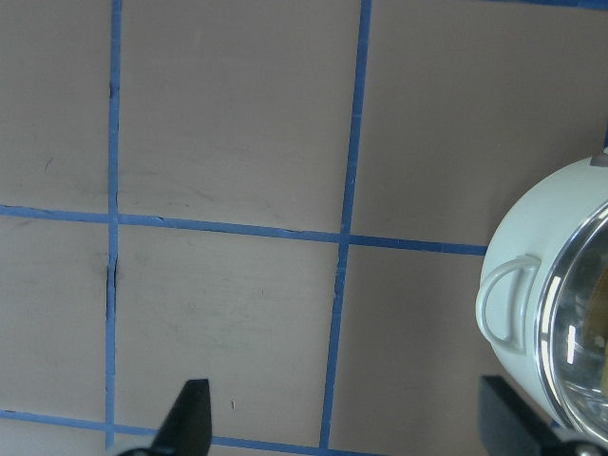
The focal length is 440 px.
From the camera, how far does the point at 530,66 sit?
40.9cm

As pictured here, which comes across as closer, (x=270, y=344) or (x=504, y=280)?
(x=504, y=280)

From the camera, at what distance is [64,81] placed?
43.8 cm

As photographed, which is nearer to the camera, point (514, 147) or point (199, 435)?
point (199, 435)

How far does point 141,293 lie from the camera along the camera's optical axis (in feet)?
1.53

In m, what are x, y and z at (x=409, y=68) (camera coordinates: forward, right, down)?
(0.416, 0.096, -0.150)

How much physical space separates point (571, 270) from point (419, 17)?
0.26 m

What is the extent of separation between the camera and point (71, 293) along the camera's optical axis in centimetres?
47.1

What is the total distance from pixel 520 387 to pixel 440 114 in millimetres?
289

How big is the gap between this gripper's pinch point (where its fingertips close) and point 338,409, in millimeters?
341

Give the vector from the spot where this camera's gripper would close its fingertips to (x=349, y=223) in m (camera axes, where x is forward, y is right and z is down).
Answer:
(0.281, 0.029, -0.062)

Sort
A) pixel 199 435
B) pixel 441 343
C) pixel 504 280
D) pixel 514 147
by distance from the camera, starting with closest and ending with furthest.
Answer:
pixel 199 435 → pixel 504 280 → pixel 514 147 → pixel 441 343

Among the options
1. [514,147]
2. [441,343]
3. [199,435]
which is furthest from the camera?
[441,343]

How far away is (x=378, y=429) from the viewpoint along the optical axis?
1.548 feet

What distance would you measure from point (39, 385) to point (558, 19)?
2.137ft

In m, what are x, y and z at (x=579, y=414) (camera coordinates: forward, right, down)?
(0.318, 0.197, 0.136)

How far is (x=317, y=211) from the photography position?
44.1 cm

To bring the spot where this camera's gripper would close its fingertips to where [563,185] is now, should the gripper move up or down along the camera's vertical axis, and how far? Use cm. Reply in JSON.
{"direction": "up", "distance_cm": 9.2}

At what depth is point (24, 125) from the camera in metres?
0.45

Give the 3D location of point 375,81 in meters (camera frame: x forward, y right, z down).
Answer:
(0.419, 0.064, -0.139)

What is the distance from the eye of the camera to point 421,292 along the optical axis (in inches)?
17.59

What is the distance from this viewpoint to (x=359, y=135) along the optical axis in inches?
16.84

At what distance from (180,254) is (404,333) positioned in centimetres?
24.6

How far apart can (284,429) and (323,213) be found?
9.51 inches

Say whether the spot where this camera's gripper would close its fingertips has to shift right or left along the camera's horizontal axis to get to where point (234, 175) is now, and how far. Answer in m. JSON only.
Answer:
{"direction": "left", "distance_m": 0.086}

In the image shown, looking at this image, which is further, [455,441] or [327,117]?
[455,441]

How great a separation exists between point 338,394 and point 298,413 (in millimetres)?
49
